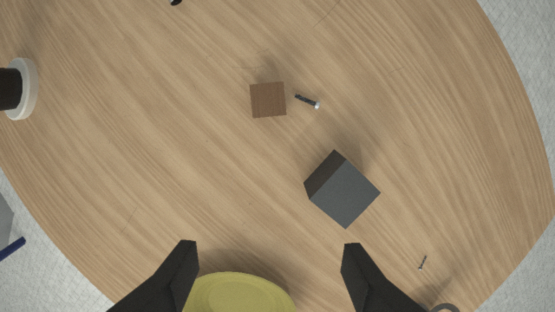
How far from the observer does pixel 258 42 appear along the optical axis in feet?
0.761

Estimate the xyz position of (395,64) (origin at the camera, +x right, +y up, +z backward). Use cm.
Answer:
(12.3, 9.6, -23.7)

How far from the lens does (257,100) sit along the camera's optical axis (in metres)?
0.215

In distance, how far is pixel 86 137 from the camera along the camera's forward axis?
0.248 m

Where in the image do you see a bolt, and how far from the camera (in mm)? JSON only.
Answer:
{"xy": [309, 101], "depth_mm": 238}

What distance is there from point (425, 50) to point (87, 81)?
1.278 feet

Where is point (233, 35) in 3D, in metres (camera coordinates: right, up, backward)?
(-0.043, 0.119, -0.230)

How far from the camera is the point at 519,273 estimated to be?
124.4 cm

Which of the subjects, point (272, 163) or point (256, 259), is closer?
point (272, 163)

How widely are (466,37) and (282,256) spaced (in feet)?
1.145

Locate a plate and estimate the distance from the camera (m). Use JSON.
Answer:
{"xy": [237, 295], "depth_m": 0.289}

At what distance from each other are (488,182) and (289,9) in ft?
1.108

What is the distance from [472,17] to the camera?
0.222 m

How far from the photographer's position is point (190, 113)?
0.246 m

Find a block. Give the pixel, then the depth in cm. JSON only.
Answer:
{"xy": [268, 100], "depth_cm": 21.5}

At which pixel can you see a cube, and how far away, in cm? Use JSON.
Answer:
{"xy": [340, 189], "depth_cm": 21.4}

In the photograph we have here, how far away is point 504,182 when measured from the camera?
268 mm

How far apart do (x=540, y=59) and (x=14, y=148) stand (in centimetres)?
226.3

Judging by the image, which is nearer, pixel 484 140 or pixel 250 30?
pixel 250 30

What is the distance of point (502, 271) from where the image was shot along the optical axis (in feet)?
1.007
